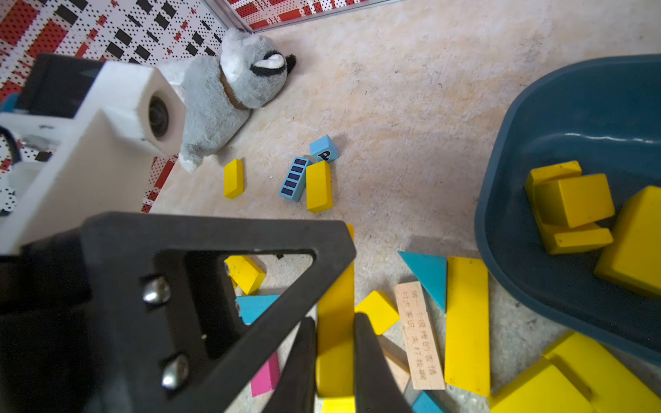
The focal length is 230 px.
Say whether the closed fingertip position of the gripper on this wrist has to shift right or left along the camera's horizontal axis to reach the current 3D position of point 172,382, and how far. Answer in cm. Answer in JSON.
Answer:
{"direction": "left", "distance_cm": 4.1}

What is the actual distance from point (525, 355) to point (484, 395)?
0.139 ft

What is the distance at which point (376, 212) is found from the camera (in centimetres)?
26.6

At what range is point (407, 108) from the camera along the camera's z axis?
29.3 centimetres

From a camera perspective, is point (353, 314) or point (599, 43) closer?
point (353, 314)

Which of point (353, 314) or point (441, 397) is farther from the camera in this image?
point (441, 397)

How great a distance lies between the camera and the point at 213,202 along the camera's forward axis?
417mm

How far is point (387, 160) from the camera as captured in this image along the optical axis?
28.2 centimetres

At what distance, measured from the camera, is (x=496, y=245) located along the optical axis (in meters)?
0.195

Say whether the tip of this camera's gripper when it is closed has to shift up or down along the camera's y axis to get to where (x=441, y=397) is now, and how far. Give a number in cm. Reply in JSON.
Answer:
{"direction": "down", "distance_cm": 9.5}

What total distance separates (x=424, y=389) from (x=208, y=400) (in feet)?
0.601

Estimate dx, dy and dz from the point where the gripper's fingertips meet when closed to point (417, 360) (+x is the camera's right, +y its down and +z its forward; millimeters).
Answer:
(69, 69, 94)

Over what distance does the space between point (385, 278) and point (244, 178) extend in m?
0.284

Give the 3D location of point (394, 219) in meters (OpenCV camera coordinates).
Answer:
(0.068, 0.017, 0.253)

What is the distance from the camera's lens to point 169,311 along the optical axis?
6.2 cm

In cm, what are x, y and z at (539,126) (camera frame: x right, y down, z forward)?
(17.5, -6.1, 19.5)

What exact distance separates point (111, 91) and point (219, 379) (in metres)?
0.107

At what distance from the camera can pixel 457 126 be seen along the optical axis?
0.836ft

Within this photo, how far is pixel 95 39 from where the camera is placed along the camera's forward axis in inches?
17.02

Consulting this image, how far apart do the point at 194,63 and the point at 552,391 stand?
1.791 ft

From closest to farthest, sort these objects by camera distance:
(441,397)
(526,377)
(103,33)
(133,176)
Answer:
1. (133,176)
2. (526,377)
3. (441,397)
4. (103,33)

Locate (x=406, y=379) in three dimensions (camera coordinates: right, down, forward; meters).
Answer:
(0.061, 0.133, 0.188)

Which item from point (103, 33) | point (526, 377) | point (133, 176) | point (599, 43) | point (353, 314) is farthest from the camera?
point (103, 33)

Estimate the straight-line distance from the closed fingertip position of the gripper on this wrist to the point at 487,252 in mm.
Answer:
113

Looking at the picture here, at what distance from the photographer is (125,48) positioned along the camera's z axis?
18.40 inches

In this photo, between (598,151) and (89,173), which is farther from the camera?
(598,151)
